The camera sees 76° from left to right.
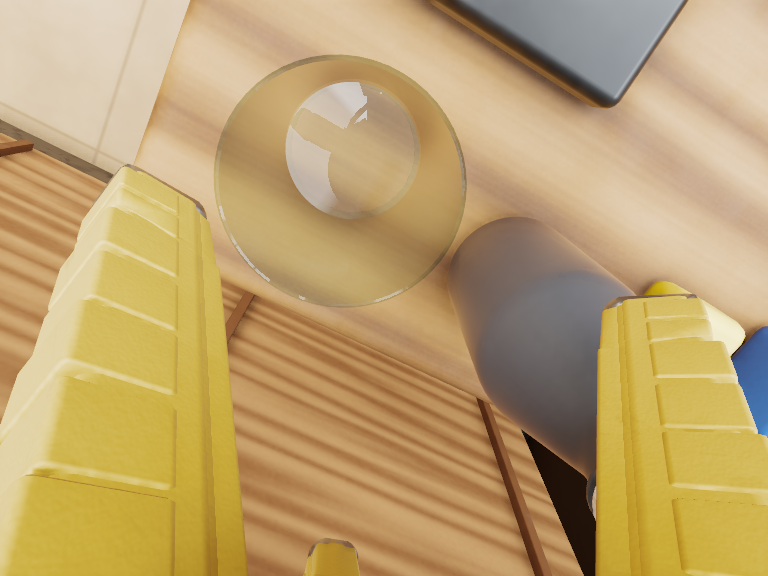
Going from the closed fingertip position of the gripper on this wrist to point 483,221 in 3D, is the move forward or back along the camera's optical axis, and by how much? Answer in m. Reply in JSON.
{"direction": "forward", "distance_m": 0.121}

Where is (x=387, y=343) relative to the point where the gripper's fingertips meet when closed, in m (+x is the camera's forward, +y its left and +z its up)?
(0.148, -0.003, -0.007)

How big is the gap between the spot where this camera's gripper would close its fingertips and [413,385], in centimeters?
77.0

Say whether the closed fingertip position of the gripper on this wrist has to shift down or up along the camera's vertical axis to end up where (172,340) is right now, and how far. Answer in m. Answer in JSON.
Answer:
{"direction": "up", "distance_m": 0.018}

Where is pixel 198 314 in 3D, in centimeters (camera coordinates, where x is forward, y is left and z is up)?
(8.0, 3.0, -0.4)

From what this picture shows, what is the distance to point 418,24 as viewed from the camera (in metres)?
0.219

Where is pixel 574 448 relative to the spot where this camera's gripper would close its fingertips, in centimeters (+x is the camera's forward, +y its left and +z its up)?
(0.7, -5.6, -2.1)

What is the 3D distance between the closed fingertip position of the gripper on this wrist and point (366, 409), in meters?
0.634

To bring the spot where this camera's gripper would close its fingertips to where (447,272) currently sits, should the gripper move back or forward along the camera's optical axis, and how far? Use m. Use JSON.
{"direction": "forward", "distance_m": 0.132}

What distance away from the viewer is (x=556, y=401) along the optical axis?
14.7 cm

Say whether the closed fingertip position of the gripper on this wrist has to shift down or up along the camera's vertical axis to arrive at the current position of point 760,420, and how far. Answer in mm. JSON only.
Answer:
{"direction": "down", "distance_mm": 44}

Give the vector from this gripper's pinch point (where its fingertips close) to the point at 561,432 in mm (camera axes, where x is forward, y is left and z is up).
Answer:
(11, -54, -18)

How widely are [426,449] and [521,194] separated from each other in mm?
567

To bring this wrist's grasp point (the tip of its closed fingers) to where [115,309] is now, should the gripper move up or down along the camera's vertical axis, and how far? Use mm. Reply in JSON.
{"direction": "up", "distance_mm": 22}

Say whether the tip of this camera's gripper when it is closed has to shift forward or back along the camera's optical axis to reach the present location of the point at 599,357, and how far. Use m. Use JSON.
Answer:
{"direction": "back", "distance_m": 0.029}

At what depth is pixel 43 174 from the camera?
0.866m

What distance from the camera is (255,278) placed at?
0.264 meters

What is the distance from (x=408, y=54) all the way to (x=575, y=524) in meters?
0.900

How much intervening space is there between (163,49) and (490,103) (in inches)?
36.38

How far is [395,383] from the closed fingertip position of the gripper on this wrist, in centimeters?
74.0
